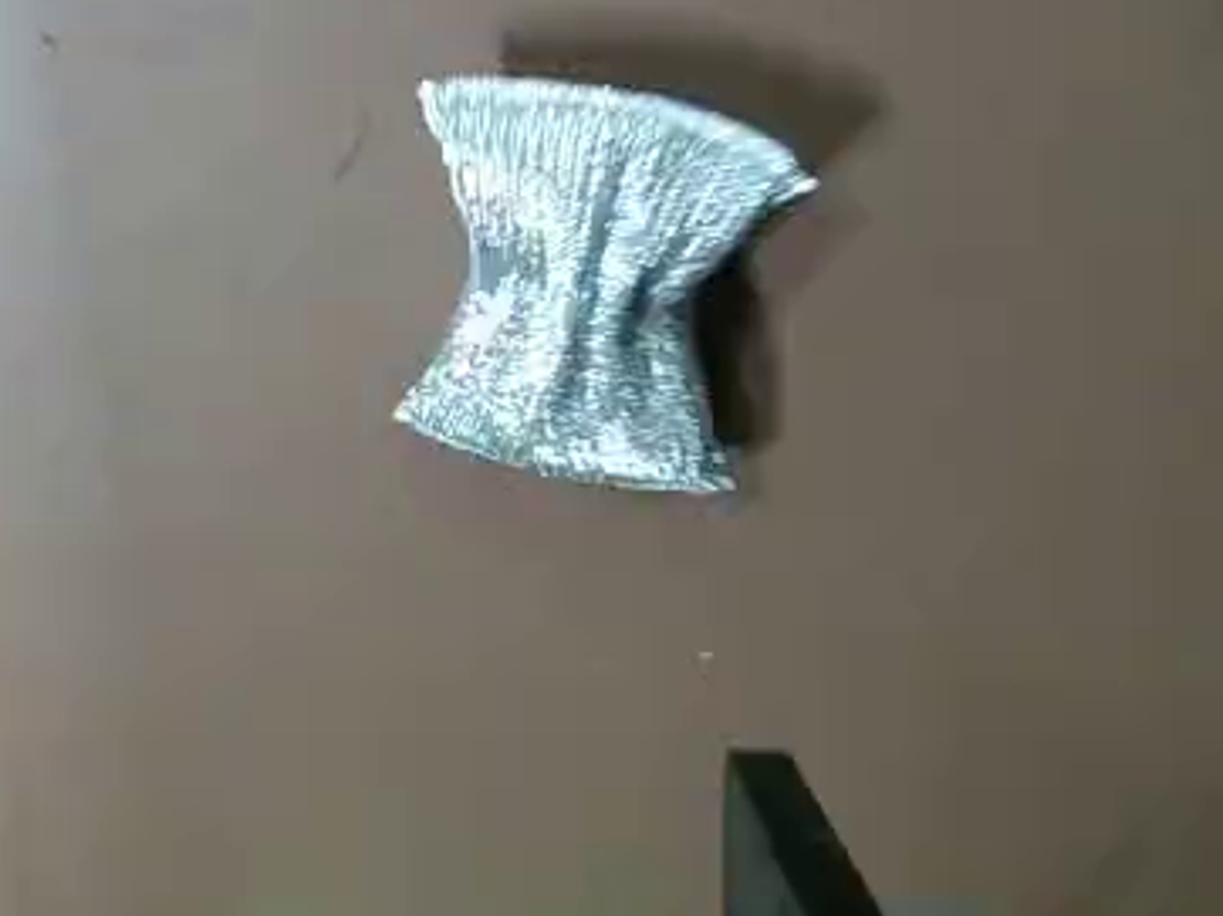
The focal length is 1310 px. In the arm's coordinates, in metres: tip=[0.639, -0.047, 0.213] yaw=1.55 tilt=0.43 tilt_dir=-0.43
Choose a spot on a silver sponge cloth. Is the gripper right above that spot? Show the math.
Silver sponge cloth: at (599, 197)
Spot straight below the gripper: (528, 144)
Gap right in the image ≈ 0.018 m
Gap up in the image ≈ -0.012 m
Image right, in the arm's axes = (cos(yaw), sin(yaw)) = (cos(1.55), sin(1.55)) = (0.021, 1.000)
Image up, in the arm's axes = (-sin(yaw), cos(yaw)) = (-1.000, 0.021)
Move = gap right × image right + gap up × image up = 0.018 × (0.021, 1.000) + (-0.012) × (-1.000, 0.021) = (0.012, 0.018) m
Target = tip + move = (0.639, -0.047) + (0.012, 0.018) = (0.651, -0.029) m
Distance to move = √(0.012² + 0.018²) = 0.022 m
Lined up (within 0.02 m)? 0.022 ≥ 0.02, so no
